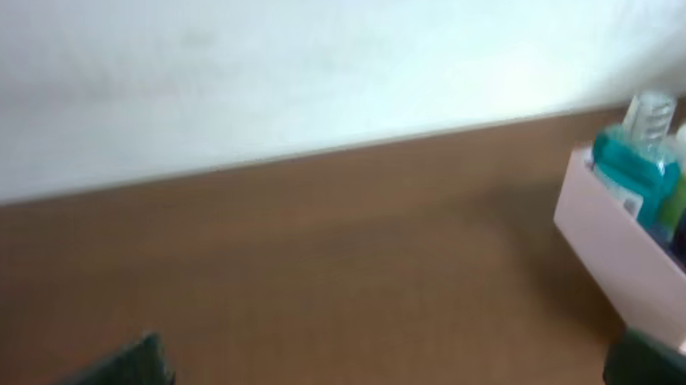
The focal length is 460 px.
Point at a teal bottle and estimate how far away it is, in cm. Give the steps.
Position in the image: (635, 163)
Edge pixels: (595, 168), (677, 163)
Size in pixels = √((677 − 595)² + (168 − 163)²) = 82 px
True size ≈ 6.6 cm
Distance = focal length × true size / size in pixels = 460 × 6.6 / 82 = 37.0 cm
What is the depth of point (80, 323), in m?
0.424
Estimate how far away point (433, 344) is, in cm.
39.8
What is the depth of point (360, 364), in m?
0.384
